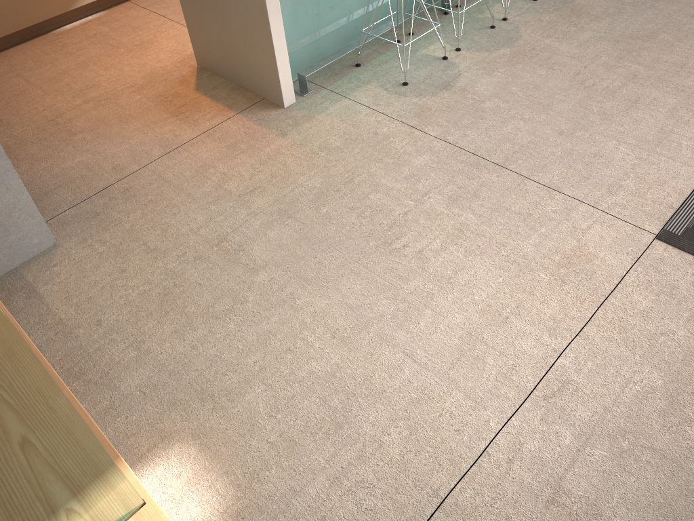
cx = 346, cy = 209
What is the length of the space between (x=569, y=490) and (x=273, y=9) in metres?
2.29

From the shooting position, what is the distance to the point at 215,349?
6.71 feet

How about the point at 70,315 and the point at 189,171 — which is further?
the point at 189,171

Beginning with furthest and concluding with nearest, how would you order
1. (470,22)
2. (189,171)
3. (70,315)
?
(470,22)
(189,171)
(70,315)

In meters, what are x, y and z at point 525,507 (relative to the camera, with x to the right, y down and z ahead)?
(0.47, 0.79, 1.58)

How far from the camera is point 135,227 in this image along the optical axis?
255 centimetres

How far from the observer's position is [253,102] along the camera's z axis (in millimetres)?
3221

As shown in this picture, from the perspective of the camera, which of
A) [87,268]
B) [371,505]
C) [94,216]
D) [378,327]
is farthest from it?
[94,216]

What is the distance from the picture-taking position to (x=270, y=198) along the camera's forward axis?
103 inches

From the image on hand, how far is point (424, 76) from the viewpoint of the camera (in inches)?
129

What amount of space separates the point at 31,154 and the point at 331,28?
1.72 meters

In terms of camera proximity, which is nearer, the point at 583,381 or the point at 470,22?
the point at 583,381

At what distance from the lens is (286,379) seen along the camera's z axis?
1935 millimetres

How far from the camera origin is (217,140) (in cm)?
298

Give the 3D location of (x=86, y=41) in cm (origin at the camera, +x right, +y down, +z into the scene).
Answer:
(-173, -112, 398)

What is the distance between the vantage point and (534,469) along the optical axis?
65.2 inches

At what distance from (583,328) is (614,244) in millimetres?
434

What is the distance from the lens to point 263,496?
166 cm

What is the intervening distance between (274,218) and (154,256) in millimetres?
506

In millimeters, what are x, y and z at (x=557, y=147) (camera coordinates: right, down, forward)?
(954, -284, 2714)

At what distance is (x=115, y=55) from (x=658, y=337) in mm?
3385

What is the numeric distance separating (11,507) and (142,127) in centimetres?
223
